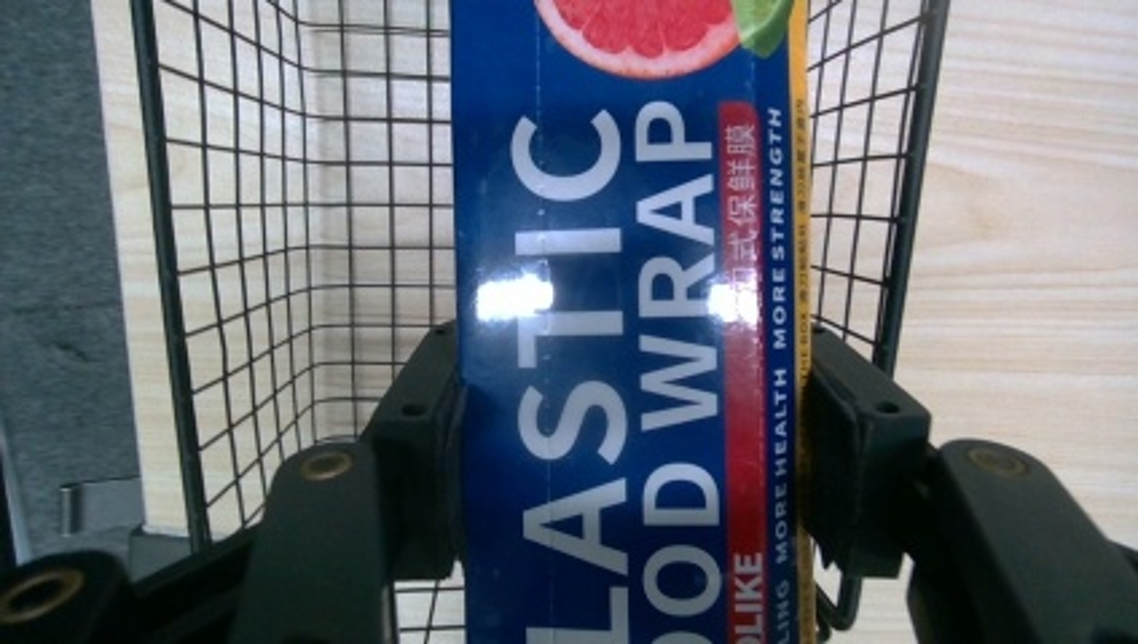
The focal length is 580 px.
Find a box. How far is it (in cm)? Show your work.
Pixel: (634, 173)
Edges: (460, 323), (806, 319)
Size in the image = √((806 − 460)² + (323 − 319)²) = 346 px
Real size ≈ 4.7 cm
Depth = focal length × real size ÷ size in the image = 580 × 4.7 ÷ 346 = 7.9 cm
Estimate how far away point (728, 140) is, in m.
0.077
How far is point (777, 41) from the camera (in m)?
0.076
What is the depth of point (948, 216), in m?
0.199
